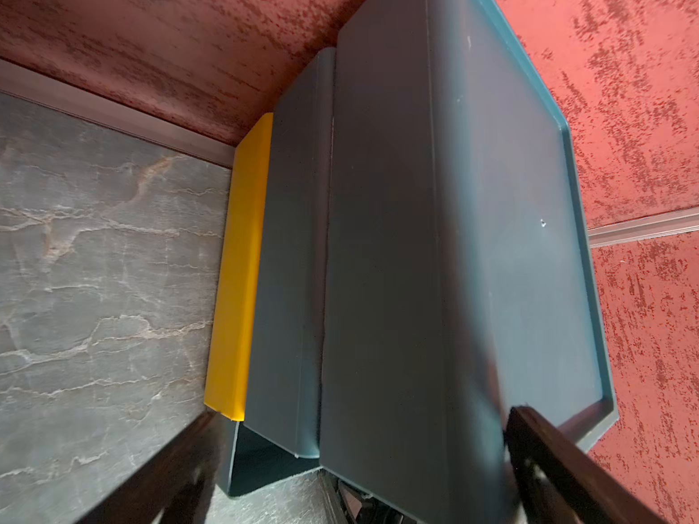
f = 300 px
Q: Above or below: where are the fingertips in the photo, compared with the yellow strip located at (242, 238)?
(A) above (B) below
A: (B) below
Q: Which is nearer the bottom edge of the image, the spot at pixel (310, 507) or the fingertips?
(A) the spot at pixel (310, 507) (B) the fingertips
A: (A) the spot at pixel (310, 507)
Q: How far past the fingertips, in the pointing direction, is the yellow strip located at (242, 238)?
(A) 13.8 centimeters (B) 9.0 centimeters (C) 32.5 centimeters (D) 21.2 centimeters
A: (A) 13.8 centimeters
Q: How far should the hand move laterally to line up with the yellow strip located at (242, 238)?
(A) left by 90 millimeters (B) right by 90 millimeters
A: (A) left by 90 millimeters
